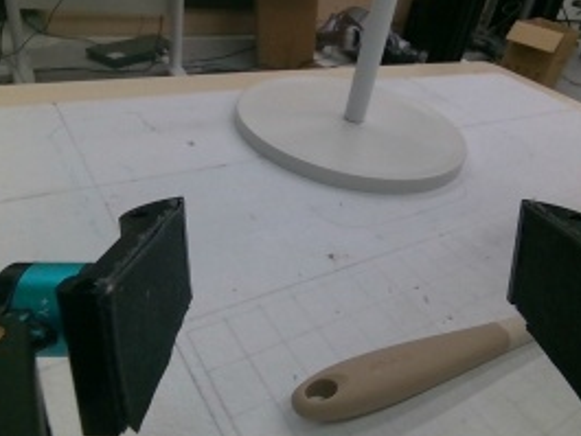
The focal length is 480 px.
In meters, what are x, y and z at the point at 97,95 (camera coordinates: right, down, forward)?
(-0.168, -0.107, 0.417)

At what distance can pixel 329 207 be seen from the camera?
0.33 meters

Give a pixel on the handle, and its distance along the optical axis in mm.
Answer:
[408, 364], 212 mm

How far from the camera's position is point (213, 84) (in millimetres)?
479

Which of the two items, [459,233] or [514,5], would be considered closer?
[459,233]

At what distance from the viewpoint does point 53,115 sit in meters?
0.38

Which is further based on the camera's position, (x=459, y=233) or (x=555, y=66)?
(x=555, y=66)

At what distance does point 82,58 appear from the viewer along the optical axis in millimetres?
2171

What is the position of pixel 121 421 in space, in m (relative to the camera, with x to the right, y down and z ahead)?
(-0.025, 0.031, 0.073)

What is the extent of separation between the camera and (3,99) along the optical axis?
386 mm

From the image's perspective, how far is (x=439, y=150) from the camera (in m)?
0.41

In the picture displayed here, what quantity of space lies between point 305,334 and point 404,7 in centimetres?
337.8

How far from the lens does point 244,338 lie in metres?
0.23

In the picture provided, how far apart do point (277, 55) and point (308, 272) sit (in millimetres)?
2235

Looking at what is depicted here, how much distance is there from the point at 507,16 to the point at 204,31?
7.609 ft

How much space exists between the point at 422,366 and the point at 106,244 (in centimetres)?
17.7

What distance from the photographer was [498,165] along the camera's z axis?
0.43 m

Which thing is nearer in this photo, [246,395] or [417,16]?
[246,395]
